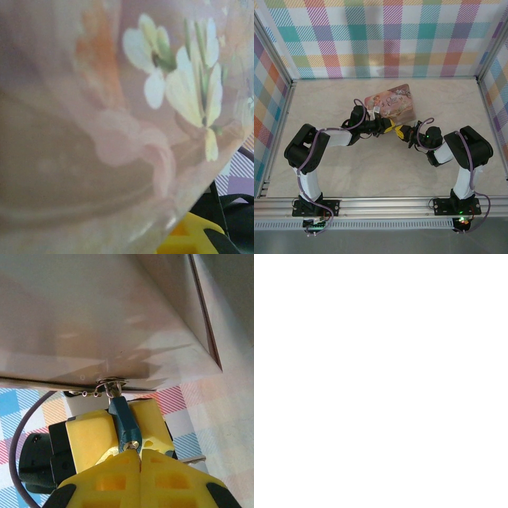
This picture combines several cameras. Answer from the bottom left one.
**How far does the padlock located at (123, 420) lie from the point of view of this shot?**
9.8 cm

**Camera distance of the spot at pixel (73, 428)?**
11.6 cm

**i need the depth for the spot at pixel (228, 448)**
33.7 cm

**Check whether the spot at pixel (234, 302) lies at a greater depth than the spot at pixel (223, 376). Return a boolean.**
false

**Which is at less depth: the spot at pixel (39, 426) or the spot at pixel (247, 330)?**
the spot at pixel (247, 330)

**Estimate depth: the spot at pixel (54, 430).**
16.9 cm

